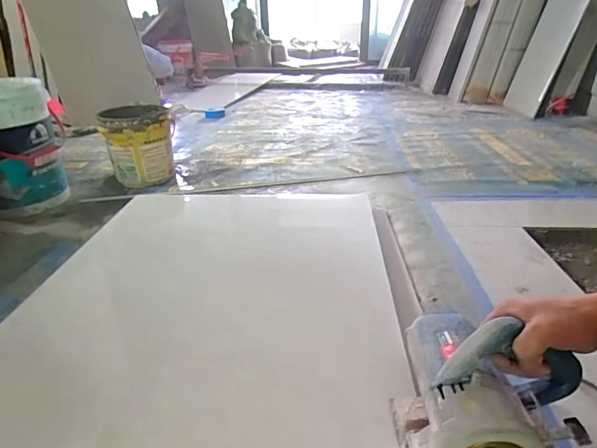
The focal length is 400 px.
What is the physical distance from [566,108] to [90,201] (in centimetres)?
234.2

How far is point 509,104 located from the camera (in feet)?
8.40

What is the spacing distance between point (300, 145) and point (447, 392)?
4.710 ft

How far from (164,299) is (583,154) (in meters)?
1.70

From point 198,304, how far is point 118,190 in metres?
0.81

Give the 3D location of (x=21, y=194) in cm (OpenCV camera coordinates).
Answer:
(-82.0, -8.6, 117.5)

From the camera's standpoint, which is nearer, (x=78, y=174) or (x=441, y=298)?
(x=441, y=298)

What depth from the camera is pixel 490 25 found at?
7.880ft

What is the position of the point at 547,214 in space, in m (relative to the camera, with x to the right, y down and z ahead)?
(0.738, -0.029, 1.181)

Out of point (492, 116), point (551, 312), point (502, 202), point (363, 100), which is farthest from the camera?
point (363, 100)

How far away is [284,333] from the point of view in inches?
26.05

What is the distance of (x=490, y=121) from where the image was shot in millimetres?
2172

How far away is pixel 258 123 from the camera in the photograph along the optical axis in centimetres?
216.5

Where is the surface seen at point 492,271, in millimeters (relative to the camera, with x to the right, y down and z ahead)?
(444, 110, 908)

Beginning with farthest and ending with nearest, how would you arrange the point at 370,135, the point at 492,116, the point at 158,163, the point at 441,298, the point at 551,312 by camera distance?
the point at 492,116 → the point at 370,135 → the point at 158,163 → the point at 441,298 → the point at 551,312

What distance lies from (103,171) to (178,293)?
0.97 m

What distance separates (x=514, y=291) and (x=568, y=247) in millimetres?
371

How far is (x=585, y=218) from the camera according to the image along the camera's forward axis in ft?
3.79

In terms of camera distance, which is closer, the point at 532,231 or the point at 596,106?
the point at 532,231

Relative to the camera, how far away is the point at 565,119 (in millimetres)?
2110

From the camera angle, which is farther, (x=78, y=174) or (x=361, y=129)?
(x=361, y=129)

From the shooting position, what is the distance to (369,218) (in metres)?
1.04

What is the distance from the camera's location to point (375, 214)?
1.15 m
